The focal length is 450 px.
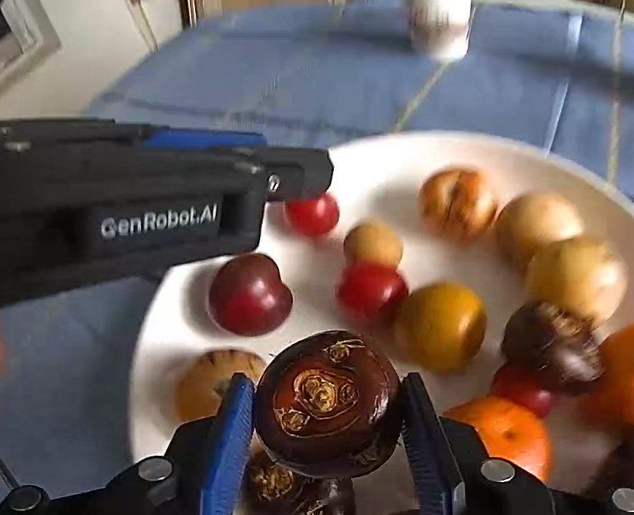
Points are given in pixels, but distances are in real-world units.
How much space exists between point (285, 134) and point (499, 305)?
8.46 inches

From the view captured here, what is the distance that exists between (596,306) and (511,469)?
0.112 m

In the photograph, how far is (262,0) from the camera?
1198 mm

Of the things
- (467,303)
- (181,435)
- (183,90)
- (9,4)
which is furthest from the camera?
(9,4)

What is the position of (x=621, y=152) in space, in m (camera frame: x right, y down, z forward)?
(0.211, -0.075, 0.255)

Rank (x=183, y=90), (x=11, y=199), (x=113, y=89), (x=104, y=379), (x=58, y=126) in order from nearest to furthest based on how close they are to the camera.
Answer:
(x=11, y=199) → (x=58, y=126) → (x=104, y=379) → (x=183, y=90) → (x=113, y=89)

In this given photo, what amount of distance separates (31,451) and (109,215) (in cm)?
23.4

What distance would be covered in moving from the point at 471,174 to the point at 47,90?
4.266 ft

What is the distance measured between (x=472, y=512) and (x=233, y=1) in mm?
1482

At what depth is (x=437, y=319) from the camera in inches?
6.60

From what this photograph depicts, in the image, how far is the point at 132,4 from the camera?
1213 millimetres

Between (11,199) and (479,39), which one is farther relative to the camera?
(479,39)

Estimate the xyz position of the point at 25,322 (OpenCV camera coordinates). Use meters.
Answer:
(-0.216, 0.046, 0.281)

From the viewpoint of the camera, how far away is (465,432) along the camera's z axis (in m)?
0.089

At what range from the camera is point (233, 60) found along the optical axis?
1.526 ft

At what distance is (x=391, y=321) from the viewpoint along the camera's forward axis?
19.0 centimetres

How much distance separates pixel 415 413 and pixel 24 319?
0.303 m

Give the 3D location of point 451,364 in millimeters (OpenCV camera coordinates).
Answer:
(52, 41, 166)

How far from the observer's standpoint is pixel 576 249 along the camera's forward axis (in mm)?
161

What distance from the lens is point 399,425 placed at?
0.360ft

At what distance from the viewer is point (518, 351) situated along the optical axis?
0.146 meters

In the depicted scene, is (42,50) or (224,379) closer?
(224,379)

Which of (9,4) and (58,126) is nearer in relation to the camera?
(58,126)
